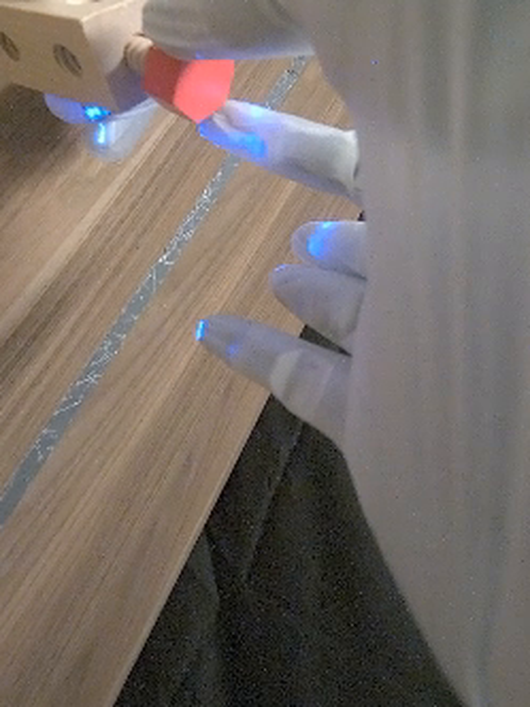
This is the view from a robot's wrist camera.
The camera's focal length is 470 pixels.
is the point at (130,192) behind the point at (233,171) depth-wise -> no
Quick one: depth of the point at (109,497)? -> roughly 43.9 cm
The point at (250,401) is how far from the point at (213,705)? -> roughly 25.9 cm
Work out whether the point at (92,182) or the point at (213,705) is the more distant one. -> the point at (213,705)
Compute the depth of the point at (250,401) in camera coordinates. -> roughly 56.6 cm
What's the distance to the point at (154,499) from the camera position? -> roughly 48.7 cm
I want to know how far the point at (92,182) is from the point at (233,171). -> roughly 13.6 cm
